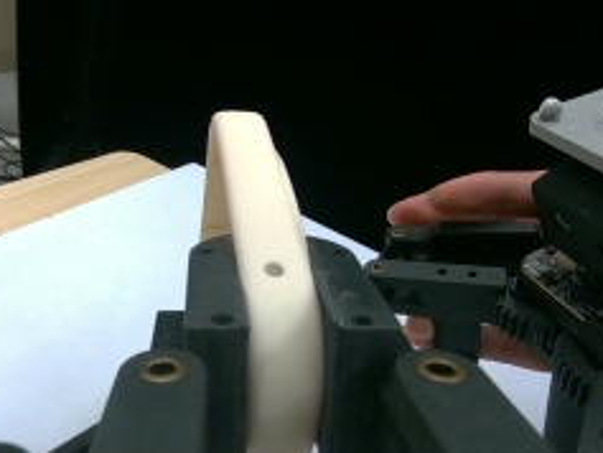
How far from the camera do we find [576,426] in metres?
0.162

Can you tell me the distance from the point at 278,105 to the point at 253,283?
1.095 metres

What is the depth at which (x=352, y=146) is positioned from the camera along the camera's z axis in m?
1.106

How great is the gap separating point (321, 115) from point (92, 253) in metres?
0.767

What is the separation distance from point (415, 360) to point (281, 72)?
1103 mm

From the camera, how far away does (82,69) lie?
4.256ft

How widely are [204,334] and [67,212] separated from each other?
1.386 ft

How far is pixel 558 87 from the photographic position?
2.988ft

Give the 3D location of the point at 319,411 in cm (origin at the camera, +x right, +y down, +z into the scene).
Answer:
(0.3, 2.8, 8.4)

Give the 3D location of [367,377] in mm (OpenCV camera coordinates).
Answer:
(9, 21, 79)

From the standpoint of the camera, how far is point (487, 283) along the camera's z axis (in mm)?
195

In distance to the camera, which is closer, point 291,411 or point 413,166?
point 291,411

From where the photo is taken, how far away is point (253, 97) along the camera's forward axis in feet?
3.862

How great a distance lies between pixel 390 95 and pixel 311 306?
99.3 centimetres

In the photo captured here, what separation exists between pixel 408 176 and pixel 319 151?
0.188 metres

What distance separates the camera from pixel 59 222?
43.5cm

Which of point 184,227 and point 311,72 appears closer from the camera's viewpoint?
point 184,227

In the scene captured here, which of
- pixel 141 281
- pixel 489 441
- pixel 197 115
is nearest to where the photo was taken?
pixel 489 441

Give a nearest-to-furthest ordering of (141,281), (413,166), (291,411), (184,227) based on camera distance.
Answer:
(291,411) < (141,281) < (184,227) < (413,166)

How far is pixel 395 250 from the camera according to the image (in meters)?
0.227

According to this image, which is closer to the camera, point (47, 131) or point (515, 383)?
point (515, 383)

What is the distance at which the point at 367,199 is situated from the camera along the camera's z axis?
1131mm

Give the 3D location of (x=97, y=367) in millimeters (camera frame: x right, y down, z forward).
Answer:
(-123, 86, 318)
